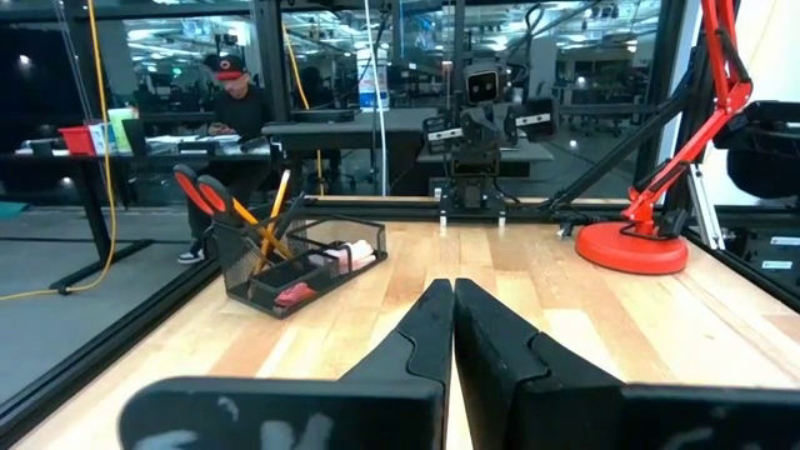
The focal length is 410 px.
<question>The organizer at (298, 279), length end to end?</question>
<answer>0.228 m</answer>
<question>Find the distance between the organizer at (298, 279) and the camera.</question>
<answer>0.475 m</answer>
